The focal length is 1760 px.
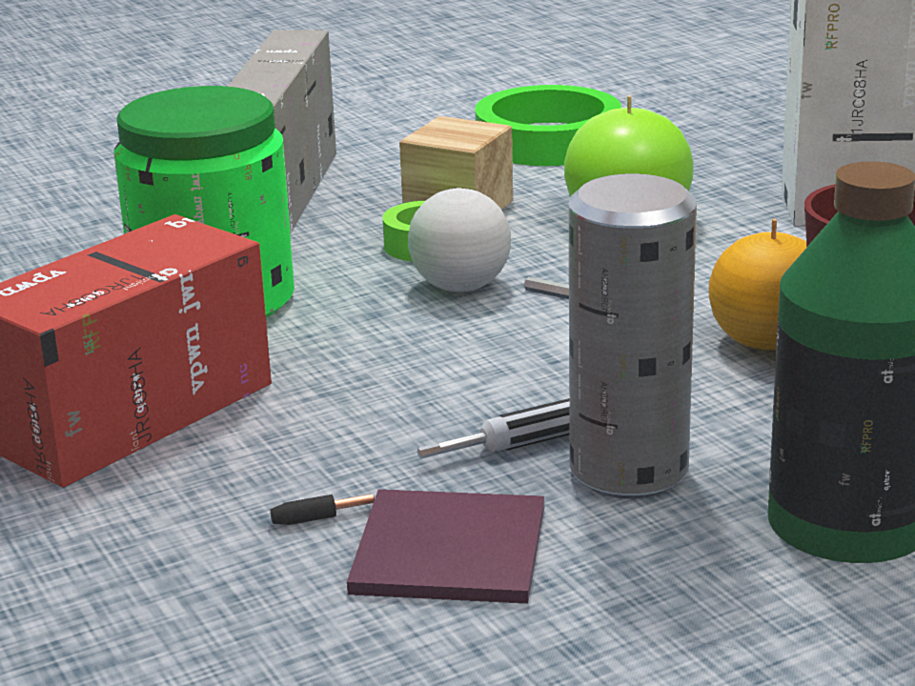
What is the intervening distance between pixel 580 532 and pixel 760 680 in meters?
0.121

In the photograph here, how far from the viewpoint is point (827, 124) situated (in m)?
1.012

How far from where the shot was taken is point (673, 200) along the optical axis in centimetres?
72.0

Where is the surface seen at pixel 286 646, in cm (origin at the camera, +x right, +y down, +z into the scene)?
(-6.6, 11.7, 67.7)

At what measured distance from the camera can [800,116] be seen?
101.1cm

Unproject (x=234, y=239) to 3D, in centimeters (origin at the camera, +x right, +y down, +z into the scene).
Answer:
(-10.7, -5.0, 84.7)

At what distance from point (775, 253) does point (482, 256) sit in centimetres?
16.2

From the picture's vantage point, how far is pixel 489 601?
700mm

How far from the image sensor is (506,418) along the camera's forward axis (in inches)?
31.68

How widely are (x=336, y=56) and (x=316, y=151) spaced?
28.7 centimetres

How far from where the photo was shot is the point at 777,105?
4.082 feet

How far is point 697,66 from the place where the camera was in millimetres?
1334

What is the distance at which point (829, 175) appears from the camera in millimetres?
1026

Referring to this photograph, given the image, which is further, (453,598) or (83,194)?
(83,194)

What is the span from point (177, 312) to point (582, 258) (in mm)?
203

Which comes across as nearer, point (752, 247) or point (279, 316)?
point (752, 247)

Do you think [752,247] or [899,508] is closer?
[899,508]
